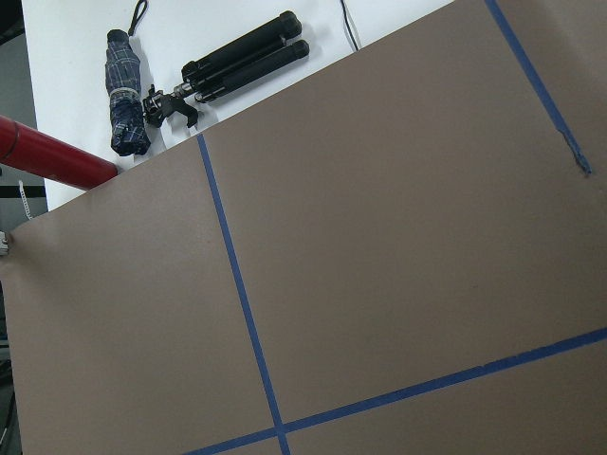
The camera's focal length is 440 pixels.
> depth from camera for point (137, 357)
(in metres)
Approximately 0.585 m.
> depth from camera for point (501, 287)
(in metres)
Approximately 0.450 m.
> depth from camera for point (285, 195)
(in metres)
Approximately 0.554 m.
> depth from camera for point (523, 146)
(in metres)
Approximately 0.468 m.
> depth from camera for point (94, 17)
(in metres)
Approximately 0.880 m.
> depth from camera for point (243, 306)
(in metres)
Approximately 0.546 m.
